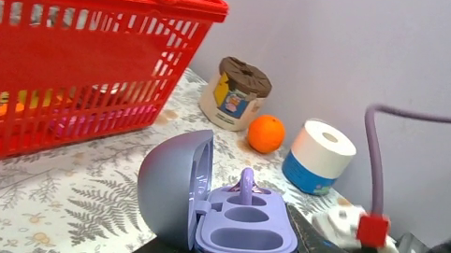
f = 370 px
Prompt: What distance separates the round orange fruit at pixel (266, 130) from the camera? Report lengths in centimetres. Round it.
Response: Around 72 centimetres.

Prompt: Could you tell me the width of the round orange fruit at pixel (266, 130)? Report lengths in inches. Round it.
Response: 3 inches wide.

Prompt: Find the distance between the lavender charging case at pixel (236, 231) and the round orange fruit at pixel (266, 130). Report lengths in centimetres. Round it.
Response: The distance is about 63 centimetres.

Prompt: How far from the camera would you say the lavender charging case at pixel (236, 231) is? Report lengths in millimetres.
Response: Estimated at 97 millimetres.

